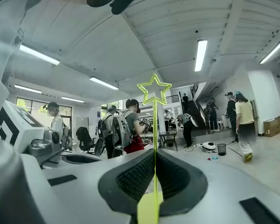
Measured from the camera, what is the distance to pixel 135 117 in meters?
1.265

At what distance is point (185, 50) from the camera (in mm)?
1931

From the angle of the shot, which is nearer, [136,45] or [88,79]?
[136,45]

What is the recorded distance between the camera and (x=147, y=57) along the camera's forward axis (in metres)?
2.040

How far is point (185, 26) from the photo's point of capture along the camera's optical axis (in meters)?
1.211

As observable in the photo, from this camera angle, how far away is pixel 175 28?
1.315m

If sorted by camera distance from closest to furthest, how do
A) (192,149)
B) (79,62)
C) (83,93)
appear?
1. (79,62)
2. (192,149)
3. (83,93)

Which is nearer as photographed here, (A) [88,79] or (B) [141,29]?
(B) [141,29]

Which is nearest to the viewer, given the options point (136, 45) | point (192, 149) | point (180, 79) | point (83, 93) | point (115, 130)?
point (115, 130)

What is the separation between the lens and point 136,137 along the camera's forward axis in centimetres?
127.0

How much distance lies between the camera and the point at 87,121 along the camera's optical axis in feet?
19.087

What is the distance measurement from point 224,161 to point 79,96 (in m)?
6.655

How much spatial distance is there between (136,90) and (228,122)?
536.9 centimetres

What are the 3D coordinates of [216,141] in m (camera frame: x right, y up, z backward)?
(3.084, -1.340, -2.819)

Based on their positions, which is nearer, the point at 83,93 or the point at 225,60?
the point at 225,60

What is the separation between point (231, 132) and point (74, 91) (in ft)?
25.045

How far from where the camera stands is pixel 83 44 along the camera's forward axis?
5.334ft

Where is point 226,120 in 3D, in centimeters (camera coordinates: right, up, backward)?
(468.0, -59.2, -346.0)

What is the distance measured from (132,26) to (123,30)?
230 millimetres

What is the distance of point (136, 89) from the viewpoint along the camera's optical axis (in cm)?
462.9

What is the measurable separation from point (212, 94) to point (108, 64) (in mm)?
6430

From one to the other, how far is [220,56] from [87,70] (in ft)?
14.054

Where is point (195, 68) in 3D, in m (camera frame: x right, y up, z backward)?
(1.617, 1.291, -2.122)
